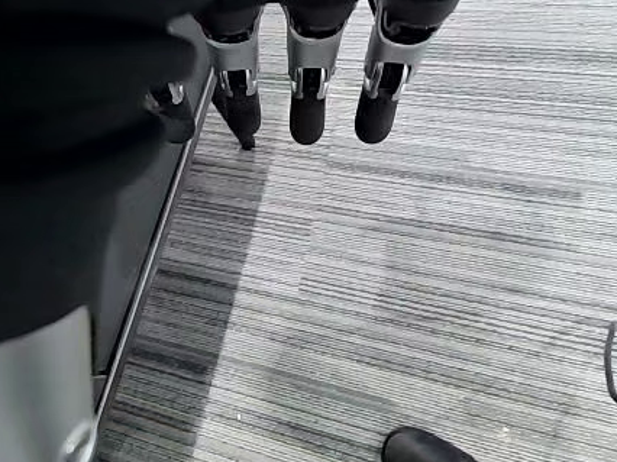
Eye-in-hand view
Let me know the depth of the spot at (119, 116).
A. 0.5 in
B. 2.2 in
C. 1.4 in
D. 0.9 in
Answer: B
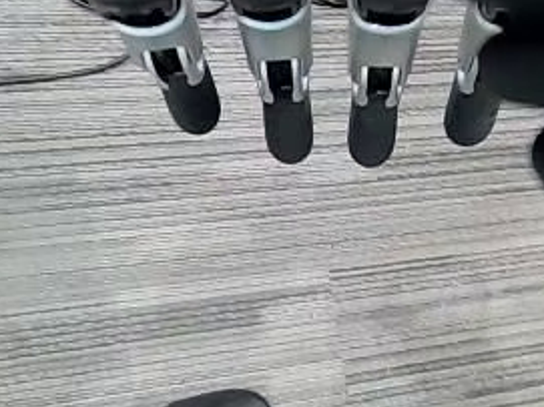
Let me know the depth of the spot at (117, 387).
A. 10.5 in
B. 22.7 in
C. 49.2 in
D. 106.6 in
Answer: B
